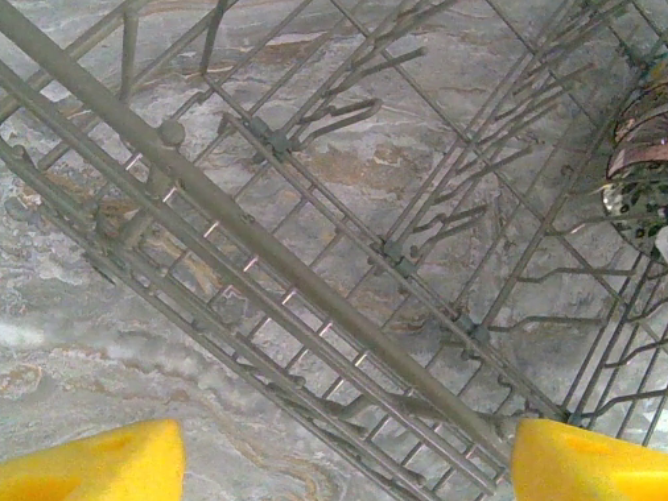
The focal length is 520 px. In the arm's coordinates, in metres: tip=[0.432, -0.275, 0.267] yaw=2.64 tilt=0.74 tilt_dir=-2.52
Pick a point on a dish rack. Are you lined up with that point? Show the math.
Dish rack: pixel (309, 292)
Spot straight below the gripper: (200, 389)
Gap right in the picture ~ -0.007 m, ignoring height (the point only appears right of the landing spot because of the viewpoint)
Gap up in the picture ~ 0.028 m
Picture right, in the arm's axes = (cos(yaw), sin(yaw)) = (cos(2.64), sin(2.64)) = (-0.877, 0.481)
Picture up, in the arm's axes = (-sin(yaw), cos(yaw)) = (-0.481, -0.877)
Move = gap right * picture right + gap up * picture up = -0.007 * (-0.877, 0.481) + 0.028 * (-0.481, -0.877) = (-0.007, -0.028) m
Goal = tip + move = (0.432, -0.275) + (-0.007, -0.028) = (0.425, -0.303) m
Length of the move = sqrt((-0.007)**2 + (-0.028)**2) = 0.029 m
Lined up (within 0.02 m)? 0.029 >= 0.02, so no
